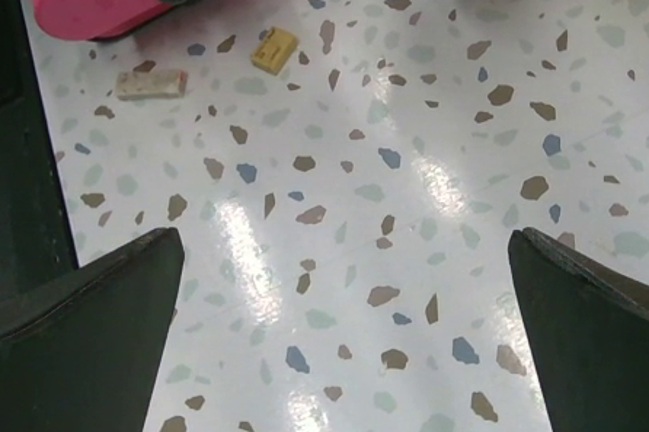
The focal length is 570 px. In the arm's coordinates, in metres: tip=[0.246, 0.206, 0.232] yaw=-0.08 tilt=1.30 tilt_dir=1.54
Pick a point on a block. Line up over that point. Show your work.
Block: at (280, 44)
Spot straight below the gripper: (410, 349)
Error right in the image: about -0.088 m
Error up in the image: about 0.220 m
Image right, in the arm's axes = (cos(yaw), sin(yaw)) = (cos(-0.08), sin(-0.08)) = (0.997, -0.080)
Image up, in the arm's axes = (-sin(yaw), cos(yaw)) = (0.080, 0.997)
Move = error right * image right + error up * image up = -0.088 * (0.997, -0.080) + 0.220 * (0.080, 0.997) = (-0.070, 0.226) m
Goal = tip + move = (0.246, 0.206) + (-0.070, 0.226) = (0.176, 0.432) m
Length of the move = sqrt((-0.070)^2 + 0.226^2) = 0.237 m
Lined up before moving (within 0.02 m)? 0.237 >= 0.02, so no
